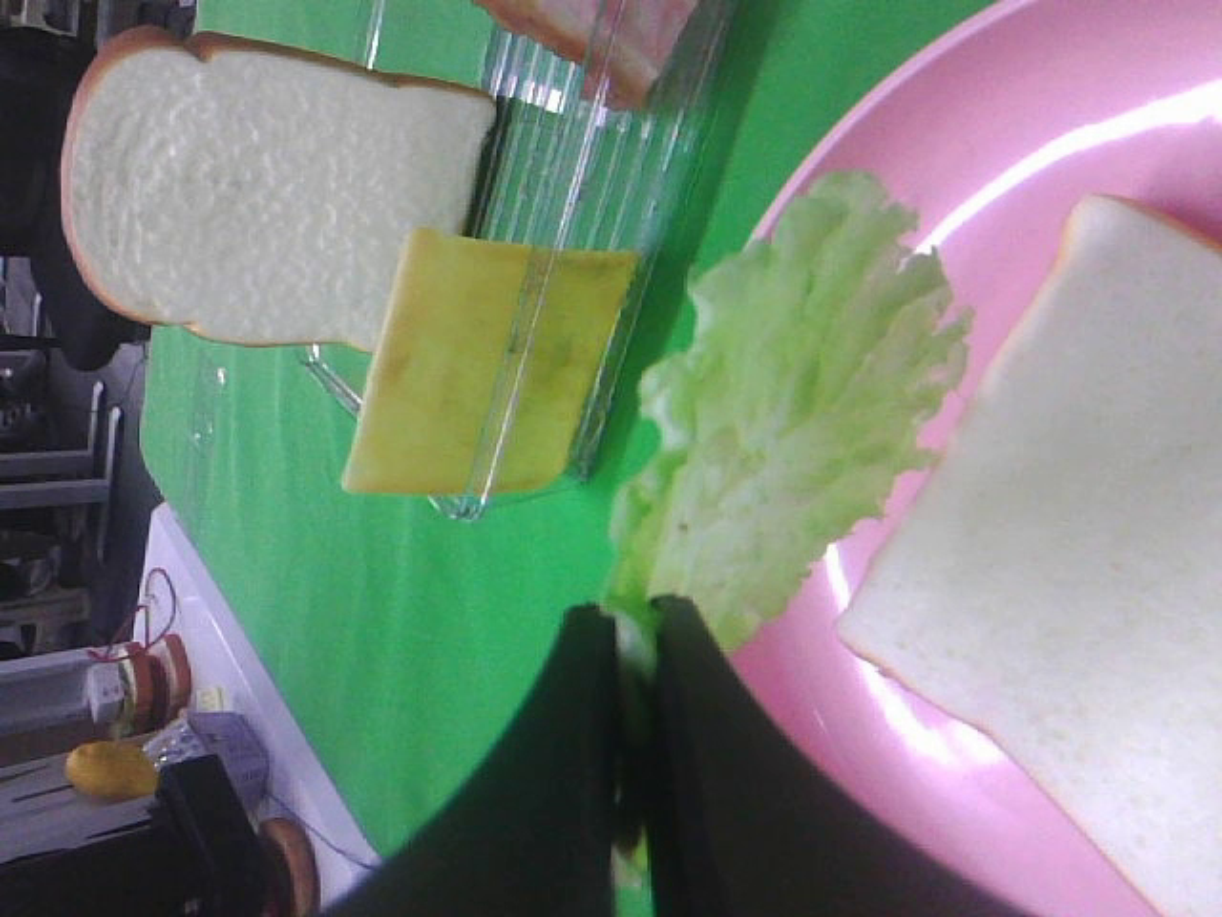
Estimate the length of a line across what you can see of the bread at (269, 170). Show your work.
Physical span: about 9.6 cm
Edges: (231, 341), (296, 52)
Apparent span = sqrt((296 - 231)^2 + (341 - 52)^2) = 296 px
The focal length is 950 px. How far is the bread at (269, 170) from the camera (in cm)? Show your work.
Depth = focal length * physical span / apparent span = 950 * 9.6 / 296 = 30.8 cm
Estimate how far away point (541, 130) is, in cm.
32.9
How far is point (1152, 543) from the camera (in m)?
0.161
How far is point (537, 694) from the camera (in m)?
0.093
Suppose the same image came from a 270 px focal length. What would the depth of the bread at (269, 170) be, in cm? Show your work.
Depth = focal length * physical span / apparent span = 270 * 9.6 / 296 = 8.8 cm
